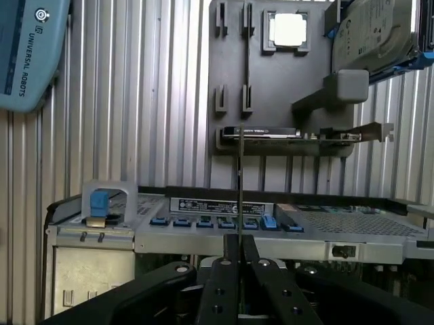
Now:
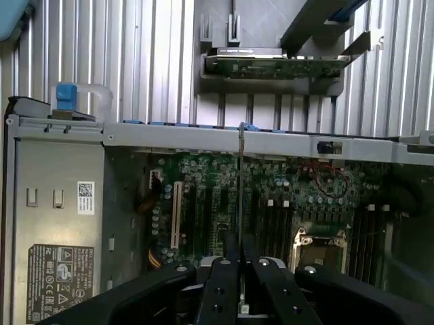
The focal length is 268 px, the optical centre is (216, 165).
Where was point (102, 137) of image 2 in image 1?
[134, 246]
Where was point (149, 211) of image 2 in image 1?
hidden
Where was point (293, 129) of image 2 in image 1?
[304, 190]
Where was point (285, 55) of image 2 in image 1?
[298, 133]
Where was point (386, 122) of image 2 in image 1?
[393, 181]
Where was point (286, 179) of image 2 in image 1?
hidden
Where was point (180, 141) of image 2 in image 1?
[203, 248]
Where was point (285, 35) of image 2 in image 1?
[297, 103]
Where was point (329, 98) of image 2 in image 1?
[338, 158]
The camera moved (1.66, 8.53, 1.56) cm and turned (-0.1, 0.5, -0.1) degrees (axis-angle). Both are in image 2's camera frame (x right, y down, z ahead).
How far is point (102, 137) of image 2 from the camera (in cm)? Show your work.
In image 1: (134, 246)
Lens distortion: small
With the camera's turn undone = (134, 246) rotated by (0.1, -0.5, 0.1) degrees = (131, 246)
Parallax in y = 246 − 137 = 109 px
Pixels from centre = 246 − 165 = 81 px
Depth = (focal length × move down − pixels from centre × move ahead) ÷ parallax = (268 × 8.53 − 81 × 1.56) ÷ 109 = (2286.04 − 126.36) ÷ 109 = 2159.68 ÷ 109 = 19.8 cm
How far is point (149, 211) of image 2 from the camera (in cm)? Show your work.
In image 1: hidden, so can't triangulate
Depth ≈ 35.1 cm
